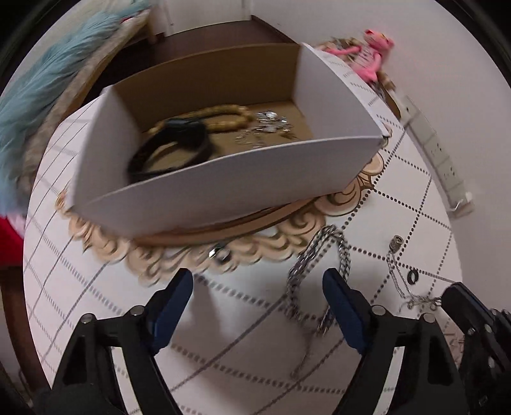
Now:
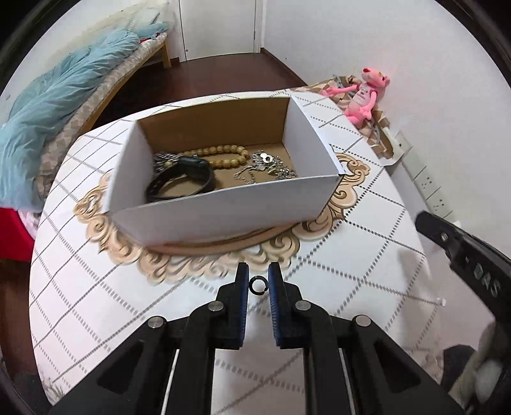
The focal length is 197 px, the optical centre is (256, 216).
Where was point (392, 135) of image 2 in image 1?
[399, 98]
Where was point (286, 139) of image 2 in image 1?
[298, 94]
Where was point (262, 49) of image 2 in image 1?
[252, 17]
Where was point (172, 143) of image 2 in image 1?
[158, 108]
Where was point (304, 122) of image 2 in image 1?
[324, 70]
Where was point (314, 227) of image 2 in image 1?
[341, 199]
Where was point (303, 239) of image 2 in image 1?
[329, 215]
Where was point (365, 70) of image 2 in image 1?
[367, 32]
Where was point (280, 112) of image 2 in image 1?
[289, 62]
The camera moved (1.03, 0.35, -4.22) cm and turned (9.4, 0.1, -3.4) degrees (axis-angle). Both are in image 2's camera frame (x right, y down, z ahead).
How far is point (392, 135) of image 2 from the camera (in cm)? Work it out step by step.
In image 1: (399, 98)
Lens distortion: too large to triangulate
Depth by eye ≈ 57.8 cm
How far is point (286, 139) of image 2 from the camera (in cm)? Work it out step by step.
In image 1: (298, 94)
Lens distortion: too large to triangulate
Depth by eye ≈ 22.4 cm
